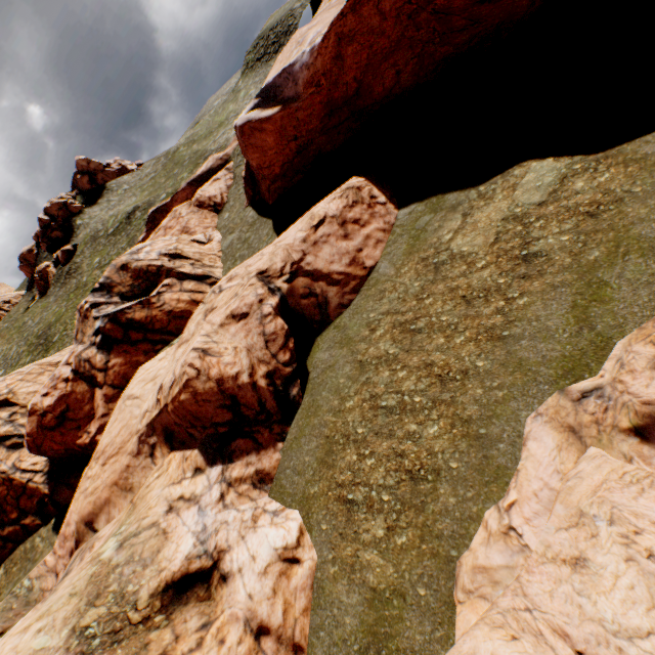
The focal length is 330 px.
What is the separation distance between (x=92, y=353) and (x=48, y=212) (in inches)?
2346

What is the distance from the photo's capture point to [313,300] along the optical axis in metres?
14.8

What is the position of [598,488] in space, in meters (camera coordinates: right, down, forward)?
(4.81, 2.86, 5.82)

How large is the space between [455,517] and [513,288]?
6.90 meters

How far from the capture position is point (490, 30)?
1698 cm

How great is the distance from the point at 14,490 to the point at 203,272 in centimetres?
1828

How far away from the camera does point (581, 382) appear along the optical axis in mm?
7379

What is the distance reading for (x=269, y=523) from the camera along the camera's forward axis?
409 inches

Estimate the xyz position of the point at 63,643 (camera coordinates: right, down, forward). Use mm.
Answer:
(-6419, 7690, 7977)

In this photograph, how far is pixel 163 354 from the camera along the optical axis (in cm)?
1900

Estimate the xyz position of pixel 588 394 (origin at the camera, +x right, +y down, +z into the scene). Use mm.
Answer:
(5520, 1415, 6914)

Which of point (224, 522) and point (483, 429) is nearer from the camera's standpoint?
point (483, 429)

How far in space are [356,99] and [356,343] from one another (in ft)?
52.3

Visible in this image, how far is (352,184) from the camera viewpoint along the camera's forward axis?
16.4m

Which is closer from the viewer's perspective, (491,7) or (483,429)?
(483,429)

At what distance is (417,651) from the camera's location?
24.1ft

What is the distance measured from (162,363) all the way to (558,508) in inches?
714

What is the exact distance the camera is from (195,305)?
22172 mm

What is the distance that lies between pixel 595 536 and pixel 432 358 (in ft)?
19.7

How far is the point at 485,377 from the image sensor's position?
9461 mm

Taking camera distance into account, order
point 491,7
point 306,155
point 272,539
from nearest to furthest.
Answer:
point 272,539
point 491,7
point 306,155

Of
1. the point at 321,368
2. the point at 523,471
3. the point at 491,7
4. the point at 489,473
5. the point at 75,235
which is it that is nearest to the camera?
the point at 523,471
